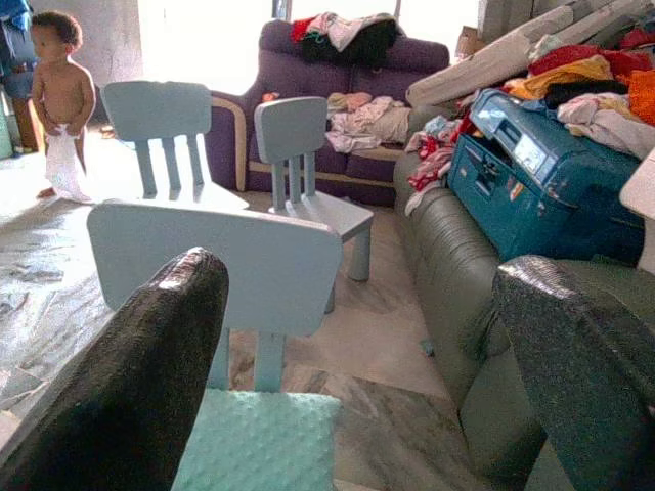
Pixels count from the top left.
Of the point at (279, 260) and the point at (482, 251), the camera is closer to the point at (279, 260).
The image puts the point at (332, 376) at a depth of 1071 mm.
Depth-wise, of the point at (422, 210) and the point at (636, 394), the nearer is the point at (636, 394).
